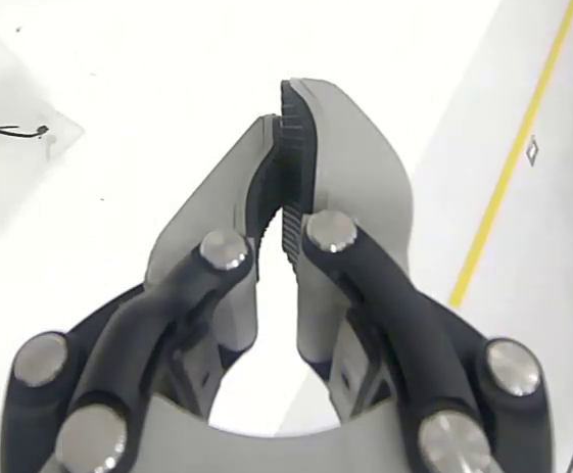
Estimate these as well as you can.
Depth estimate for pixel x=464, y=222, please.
234 cm.
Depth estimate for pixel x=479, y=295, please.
256 cm.
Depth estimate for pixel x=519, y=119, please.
268 cm.
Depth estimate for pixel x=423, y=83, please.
54 cm.
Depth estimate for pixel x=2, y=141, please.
25 cm.
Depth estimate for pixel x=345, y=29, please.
43 cm.
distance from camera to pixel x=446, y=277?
Pixel x=446, y=277 sits about 228 cm away.
